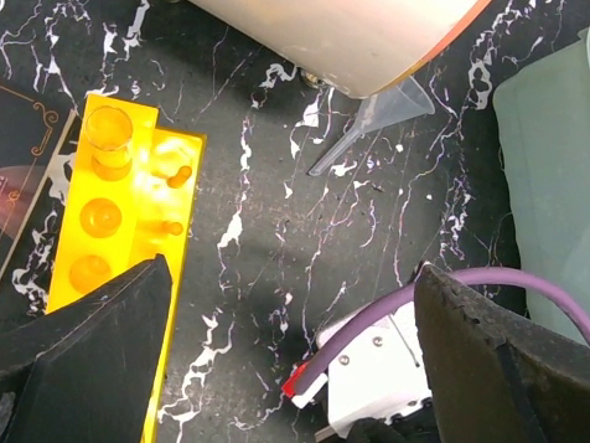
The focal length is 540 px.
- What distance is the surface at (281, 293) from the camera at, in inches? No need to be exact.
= 16
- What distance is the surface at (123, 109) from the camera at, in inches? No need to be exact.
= 12
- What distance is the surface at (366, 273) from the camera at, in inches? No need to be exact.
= 17
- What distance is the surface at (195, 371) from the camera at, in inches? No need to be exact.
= 16
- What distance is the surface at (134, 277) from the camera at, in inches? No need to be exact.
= 5
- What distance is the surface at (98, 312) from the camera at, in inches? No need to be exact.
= 4
